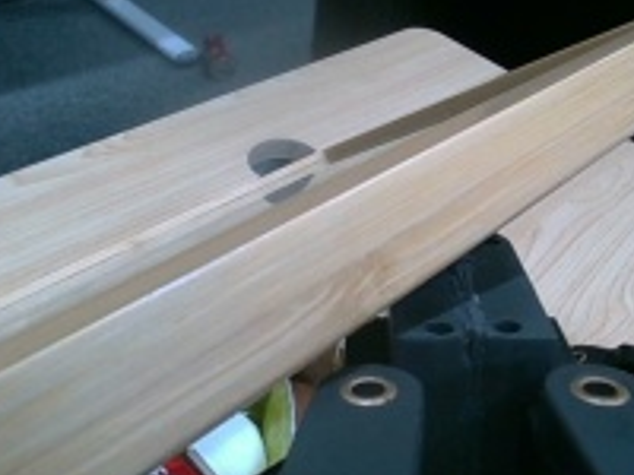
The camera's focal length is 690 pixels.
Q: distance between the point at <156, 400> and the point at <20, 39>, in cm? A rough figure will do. approximately 195 centimetres
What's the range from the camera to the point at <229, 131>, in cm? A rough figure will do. approximately 49 centimetres
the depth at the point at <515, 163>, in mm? approximately 95 millimetres
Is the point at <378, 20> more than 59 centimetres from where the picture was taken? yes
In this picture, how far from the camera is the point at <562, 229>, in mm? approximately 448 millimetres
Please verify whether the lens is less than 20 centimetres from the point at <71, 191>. no
